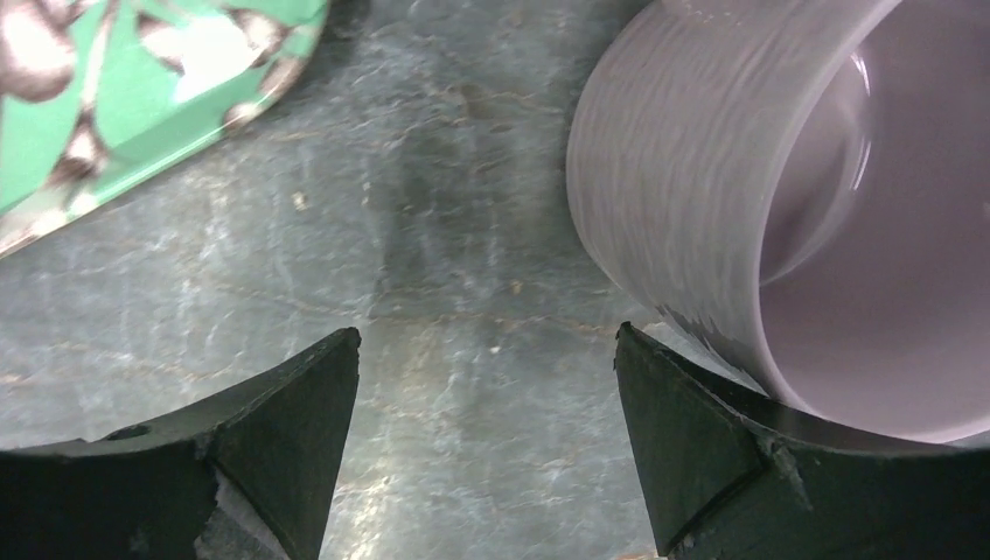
Q: what sideways move puts the gripper in line with the mug at (683, 175)?
A: right 38 mm
